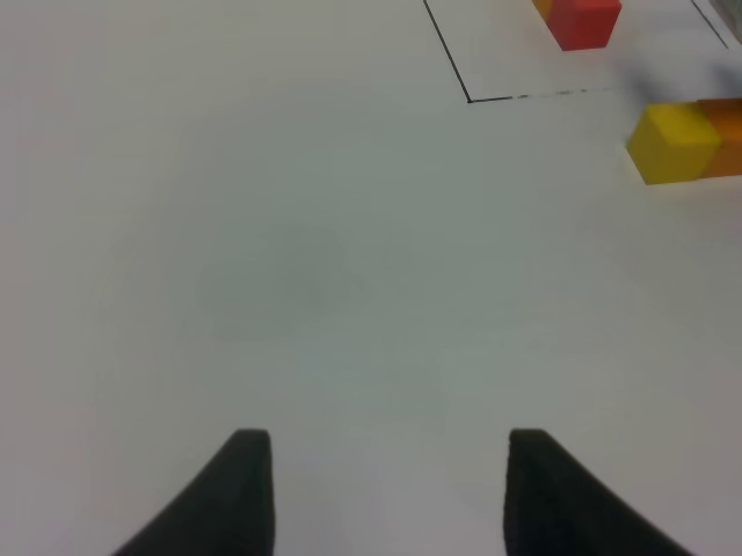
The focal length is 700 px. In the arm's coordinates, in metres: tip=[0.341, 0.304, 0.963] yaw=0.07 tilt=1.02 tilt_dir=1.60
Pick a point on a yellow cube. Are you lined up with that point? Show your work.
Yellow cube: pixel (671, 140)
Going straight down, the gripper lands: below the image
Offset right in the image ≈ 0.211 m
Offset up in the image ≈ 0.302 m
Image right, in the arm's axes = (cos(yaw), sin(yaw)) = (cos(0.07), sin(0.07)) = (0.998, 0.070)
Image up, in the arm's axes = (-sin(yaw), cos(yaw)) = (-0.070, 0.998)
Move = offset right × image right + offset up × image up = 0.211 × (0.998, 0.070) + 0.302 × (-0.070, 0.998) = (0.189, 0.316) m
Goal = tip + move = (0.341, 0.304) + (0.189, 0.316) = (0.530, 0.620) m
Length of the move = √(0.189² + 0.316²) = 0.368 m
Lined up (within 0.02 m)? 0.368 ≥ 0.02, so no
